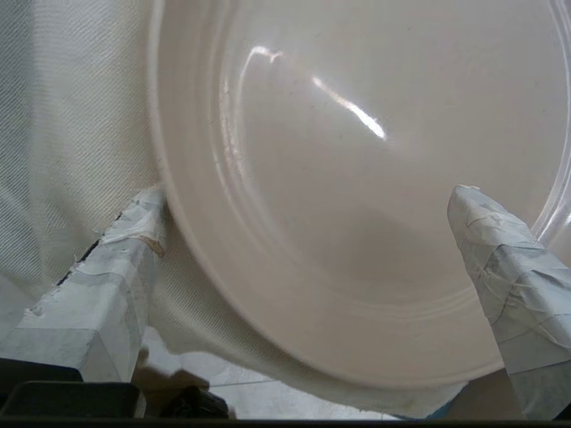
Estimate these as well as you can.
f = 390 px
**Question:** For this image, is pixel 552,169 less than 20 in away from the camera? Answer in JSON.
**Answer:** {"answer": true}

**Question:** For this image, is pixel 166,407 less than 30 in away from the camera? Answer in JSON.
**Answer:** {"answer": true}

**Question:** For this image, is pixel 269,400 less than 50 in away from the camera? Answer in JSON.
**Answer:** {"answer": true}

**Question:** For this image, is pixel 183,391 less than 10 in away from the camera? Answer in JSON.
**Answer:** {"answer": false}

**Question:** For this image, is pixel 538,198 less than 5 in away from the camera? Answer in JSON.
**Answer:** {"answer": false}

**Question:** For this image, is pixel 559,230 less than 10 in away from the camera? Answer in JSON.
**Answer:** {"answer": true}

